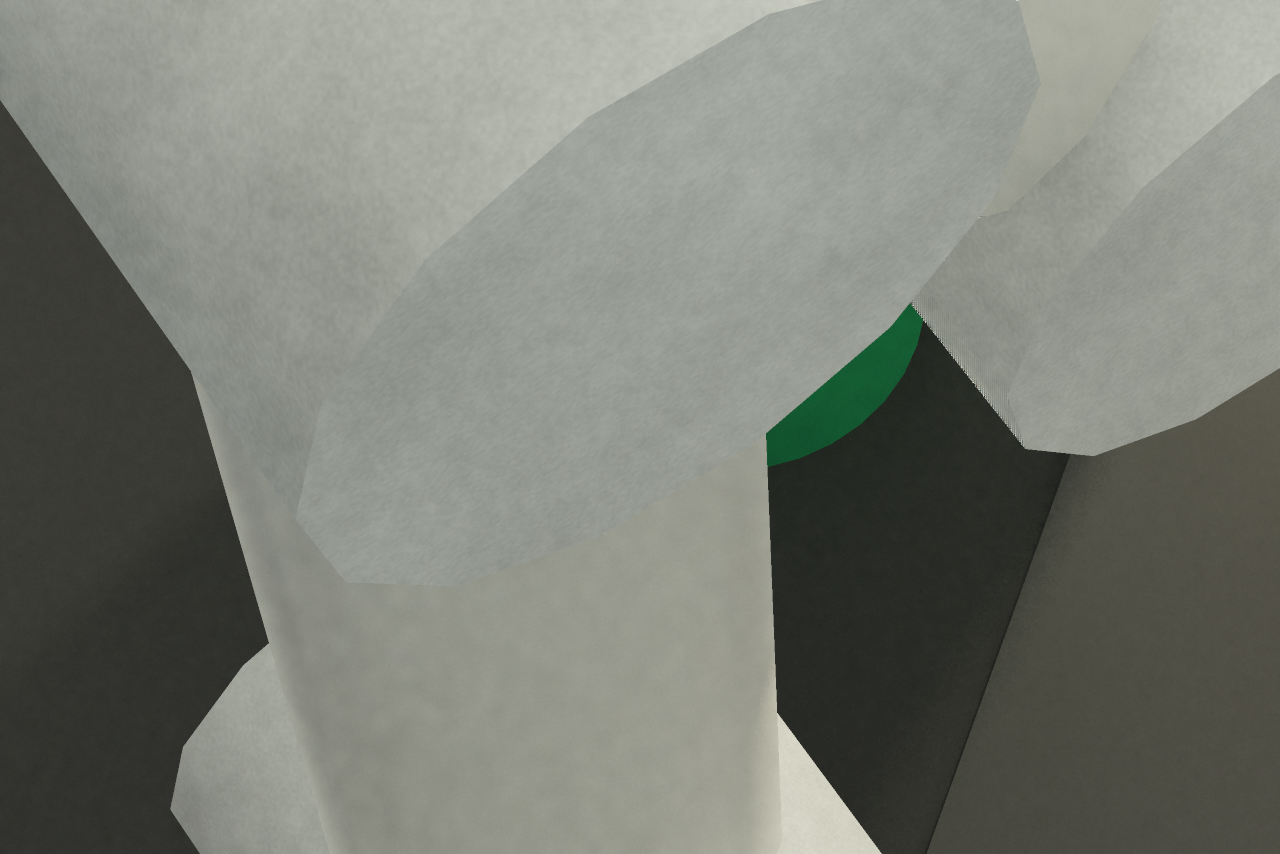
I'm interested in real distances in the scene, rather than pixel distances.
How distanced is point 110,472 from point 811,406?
13.4 centimetres

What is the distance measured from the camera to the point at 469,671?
0.574 m

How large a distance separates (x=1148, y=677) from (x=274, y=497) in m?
0.346

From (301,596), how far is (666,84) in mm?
158

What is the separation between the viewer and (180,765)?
0.741 metres

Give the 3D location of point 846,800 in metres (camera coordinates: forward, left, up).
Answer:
(0.855, -0.038, -0.068)

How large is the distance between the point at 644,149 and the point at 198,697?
0.439 metres

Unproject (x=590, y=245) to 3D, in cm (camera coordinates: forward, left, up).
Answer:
(44.9, 0.5, 1.7)

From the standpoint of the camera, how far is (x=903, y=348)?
884 mm

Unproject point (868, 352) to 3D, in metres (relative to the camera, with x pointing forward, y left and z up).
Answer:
(0.866, -0.042, 0.014)

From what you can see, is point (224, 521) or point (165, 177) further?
point (224, 521)

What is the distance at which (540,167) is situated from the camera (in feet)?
1.412

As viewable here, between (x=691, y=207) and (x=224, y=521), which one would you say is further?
(x=224, y=521)

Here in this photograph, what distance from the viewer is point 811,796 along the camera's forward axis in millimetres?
725

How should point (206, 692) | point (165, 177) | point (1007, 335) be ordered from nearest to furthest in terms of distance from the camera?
point (165, 177) → point (1007, 335) → point (206, 692)

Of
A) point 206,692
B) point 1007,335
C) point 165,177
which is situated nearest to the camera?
point 165,177

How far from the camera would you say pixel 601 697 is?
1.930ft

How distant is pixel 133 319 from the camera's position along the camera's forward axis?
901 millimetres

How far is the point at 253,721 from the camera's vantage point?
2.380 feet

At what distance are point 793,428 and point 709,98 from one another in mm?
438

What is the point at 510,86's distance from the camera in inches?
16.99

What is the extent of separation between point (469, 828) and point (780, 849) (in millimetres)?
96

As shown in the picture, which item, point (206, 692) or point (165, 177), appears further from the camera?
point (206, 692)
